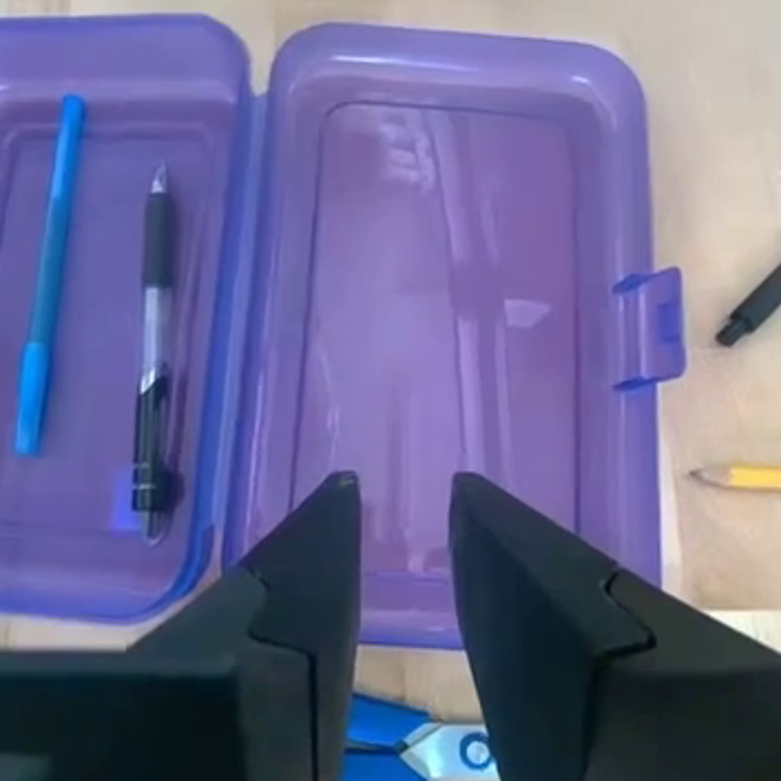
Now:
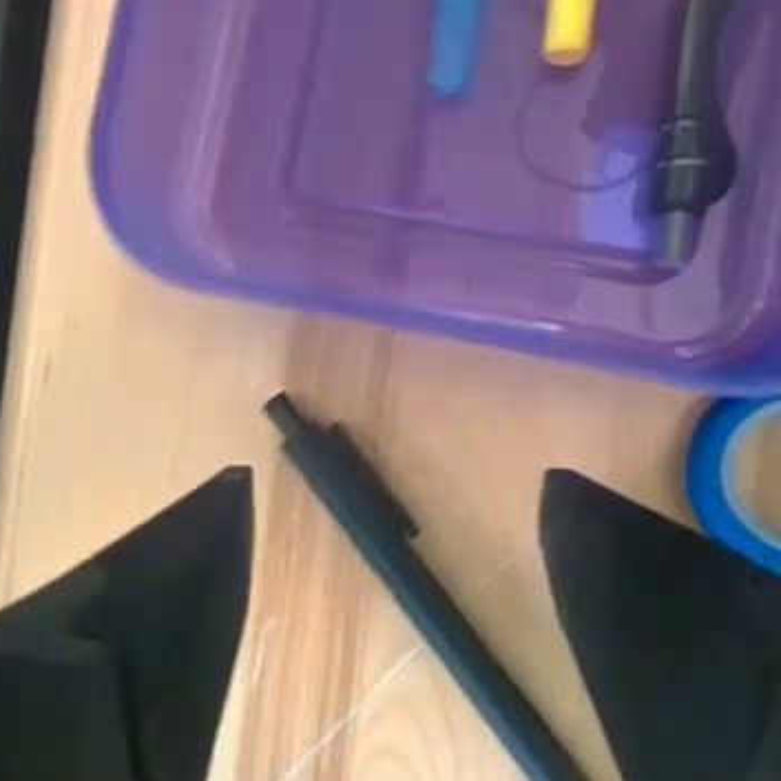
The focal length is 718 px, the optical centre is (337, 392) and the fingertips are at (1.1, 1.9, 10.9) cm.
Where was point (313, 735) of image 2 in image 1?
out of view
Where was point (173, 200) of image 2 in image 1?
out of view
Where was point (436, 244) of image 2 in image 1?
[35, 538]
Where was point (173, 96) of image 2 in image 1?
out of view
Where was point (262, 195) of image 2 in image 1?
out of view
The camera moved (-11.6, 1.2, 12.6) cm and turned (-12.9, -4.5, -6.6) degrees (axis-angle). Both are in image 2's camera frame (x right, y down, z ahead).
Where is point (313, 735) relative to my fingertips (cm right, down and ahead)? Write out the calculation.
Same point in image 1: out of view, so can't triangulate
Depth by eye ≈ 15.1 cm
Right of the camera = (x - centre x) × depth / focal length = (313 - 337) × 15.1 / 718 = -0.5 cm
Down from the camera = (y - centre y) × depth / focal length = (735 - 392) × 15.1 / 718 = 7.2 cm
From the fingertips = (right, down, depth) - fingertips = (-0.5, 7.2, 15.1) - (1.1, 1.9, 10.9) = (-1.6, 5.3, 4.2) cm
If I closed now, would that point be between the fingertips? no
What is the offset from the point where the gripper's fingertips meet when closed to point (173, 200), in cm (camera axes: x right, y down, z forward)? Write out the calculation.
Same point in image 1: out of view, so can't triangulate
Depth by eye ≈ 14.7 cm
Right of the camera = (x - centre x) × depth / focal length = (173 - 337) × 14.7 / 718 = -3.4 cm
Down from the camera = (y - centre y) × depth / focal length = (200 - 392) × 14.7 / 718 = -3.9 cm
From the fingertips = (right, down, depth) - fingertips = (-3.4, -3.9, 14.7) - (1.1, 1.9, 10.9) = (-4.5, -5.8, 3.8) cm
If I closed now, would that point be between the fingertips? no
